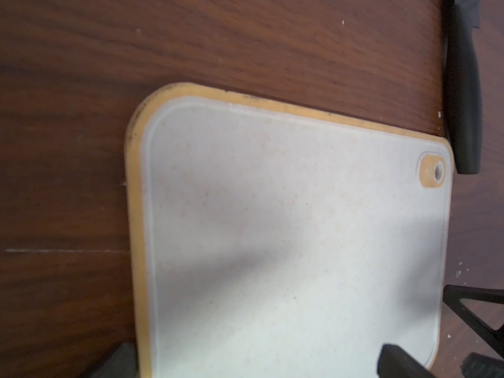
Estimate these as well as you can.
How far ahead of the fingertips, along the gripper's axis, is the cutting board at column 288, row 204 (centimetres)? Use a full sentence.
The fingertips would come level with the cutting board at column 288, row 204 after a forward move of 5.1 centimetres.
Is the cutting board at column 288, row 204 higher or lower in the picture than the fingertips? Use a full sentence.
The cutting board at column 288, row 204 is higher in the picture.
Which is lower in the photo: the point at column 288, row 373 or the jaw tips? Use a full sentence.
In the photo, the point at column 288, row 373 appears lower than the jaw tips.
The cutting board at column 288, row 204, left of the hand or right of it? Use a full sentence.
Horizontally, the cutting board at column 288, row 204 is offset from the gripper to the right.
